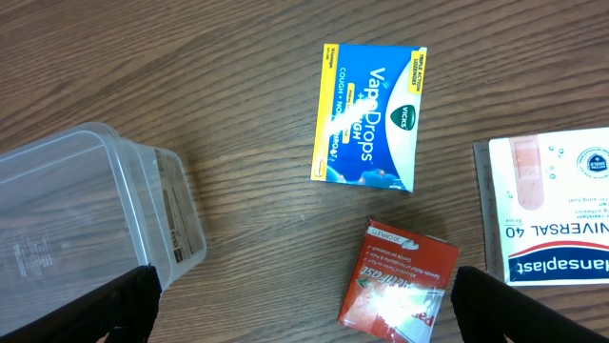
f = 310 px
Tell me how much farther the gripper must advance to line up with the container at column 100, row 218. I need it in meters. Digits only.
0.188
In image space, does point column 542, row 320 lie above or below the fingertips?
below
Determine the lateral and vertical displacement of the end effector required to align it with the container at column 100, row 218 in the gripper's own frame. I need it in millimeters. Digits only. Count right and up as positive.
[-205, -102]
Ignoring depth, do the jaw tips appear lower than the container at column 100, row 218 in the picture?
yes
